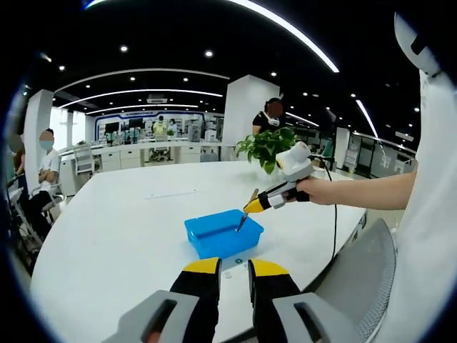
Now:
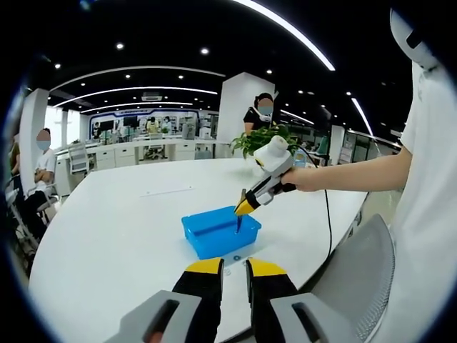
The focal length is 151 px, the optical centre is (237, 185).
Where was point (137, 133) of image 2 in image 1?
[142, 135]
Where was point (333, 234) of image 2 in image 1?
[337, 237]
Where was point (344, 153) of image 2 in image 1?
[349, 156]
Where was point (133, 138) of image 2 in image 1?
[139, 140]
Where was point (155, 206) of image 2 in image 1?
[159, 209]
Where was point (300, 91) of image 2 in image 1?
[304, 94]
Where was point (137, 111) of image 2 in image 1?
[142, 113]
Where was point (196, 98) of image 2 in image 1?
[201, 101]
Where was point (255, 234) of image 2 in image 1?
[257, 237]
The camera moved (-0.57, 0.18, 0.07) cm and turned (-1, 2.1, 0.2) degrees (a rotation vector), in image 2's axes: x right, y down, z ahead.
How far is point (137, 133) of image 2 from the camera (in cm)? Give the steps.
In image 1: (142, 135)
Lens distortion: too large to triangulate
Depth by eye ≈ 434.4 cm
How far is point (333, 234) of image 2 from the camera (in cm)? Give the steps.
In image 1: (337, 237)
Lens distortion: too large to triangulate
Depth by eye ≈ 41.4 cm
